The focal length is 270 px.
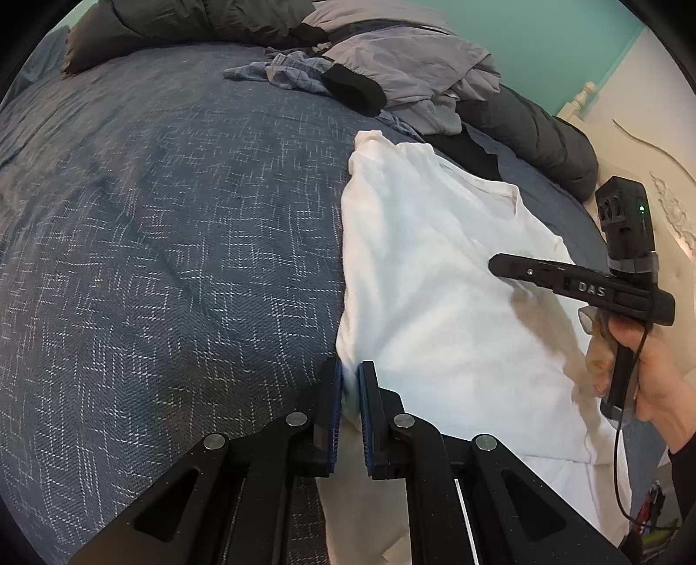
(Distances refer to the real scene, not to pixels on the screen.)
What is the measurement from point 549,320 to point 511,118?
67.3 cm

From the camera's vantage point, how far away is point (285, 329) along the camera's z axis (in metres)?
0.118

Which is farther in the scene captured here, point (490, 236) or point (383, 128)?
point (383, 128)

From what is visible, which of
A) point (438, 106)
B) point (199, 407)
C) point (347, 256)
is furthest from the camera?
point (438, 106)

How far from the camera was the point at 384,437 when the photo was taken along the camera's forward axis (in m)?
0.073

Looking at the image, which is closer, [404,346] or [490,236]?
[404,346]

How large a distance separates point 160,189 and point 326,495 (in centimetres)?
18.4

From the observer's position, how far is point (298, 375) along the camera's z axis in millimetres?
109

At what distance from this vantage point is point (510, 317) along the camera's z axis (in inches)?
7.36

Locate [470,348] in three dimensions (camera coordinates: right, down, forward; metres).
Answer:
(0.075, 0.031, 0.151)

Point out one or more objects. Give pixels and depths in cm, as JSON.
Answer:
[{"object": "dark blue woven bedcover", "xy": [174, 261], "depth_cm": 11.1}, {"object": "white cotton t-shirt", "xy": [440, 278], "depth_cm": 16.8}, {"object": "blue checked garment", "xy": [287, 72], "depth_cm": 23.7}]

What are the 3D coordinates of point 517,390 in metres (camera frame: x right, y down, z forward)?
(0.117, 0.065, 0.152)

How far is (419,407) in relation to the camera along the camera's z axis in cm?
11.9

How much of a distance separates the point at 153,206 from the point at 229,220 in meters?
0.049

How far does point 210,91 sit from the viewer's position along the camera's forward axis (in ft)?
0.670

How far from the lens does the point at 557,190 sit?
66.2cm

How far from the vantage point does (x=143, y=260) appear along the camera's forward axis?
0.103 metres

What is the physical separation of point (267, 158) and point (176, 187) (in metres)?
0.070
